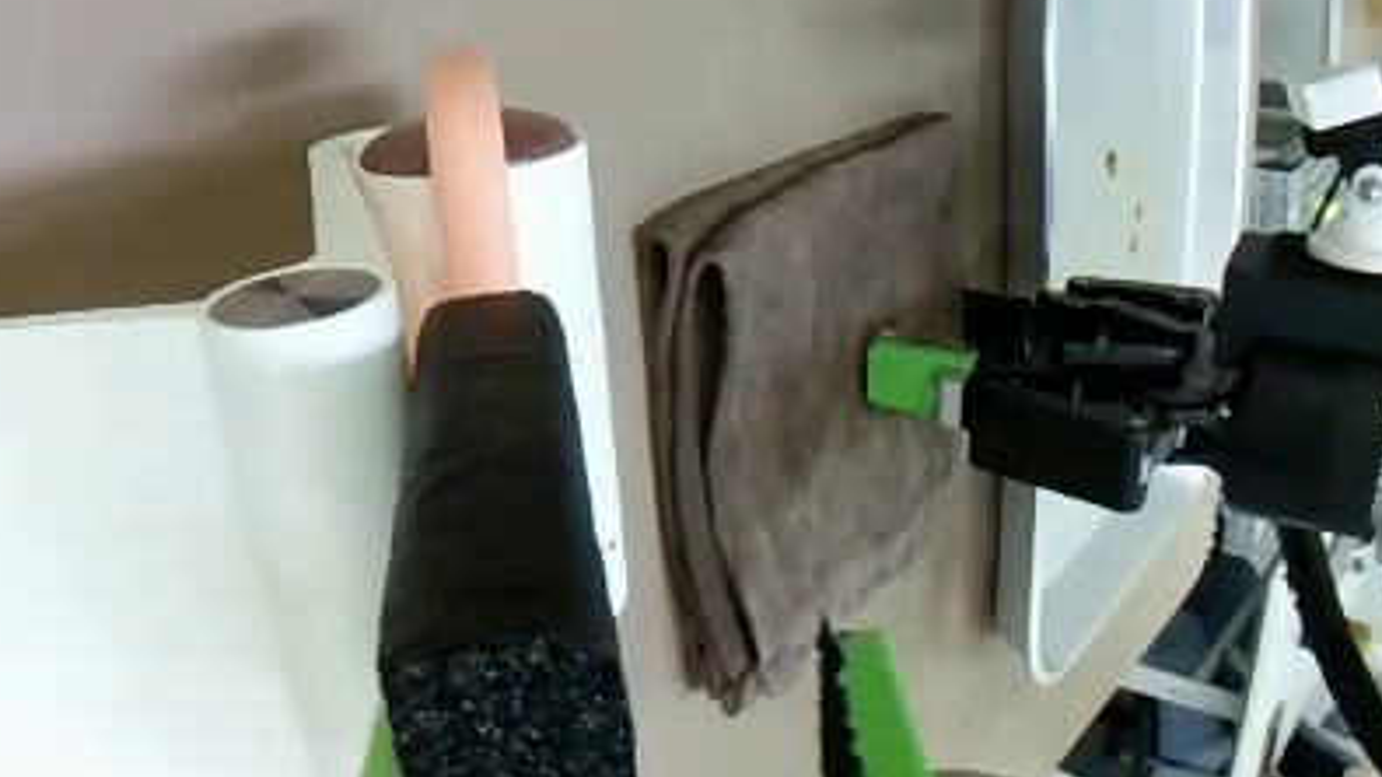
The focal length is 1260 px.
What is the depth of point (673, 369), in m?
0.350
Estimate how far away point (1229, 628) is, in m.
2.169
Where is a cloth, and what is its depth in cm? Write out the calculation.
Pixel: (799, 491)
Edges: (797, 155), (797, 673)
Size in the image = 673 − 155 = 518 px
True size ≈ 17.3 cm
Distance from the camera = focal length × true size / size in the image = 1260 × 17.3 / 518 = 42.1 cm
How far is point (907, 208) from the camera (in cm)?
42.8
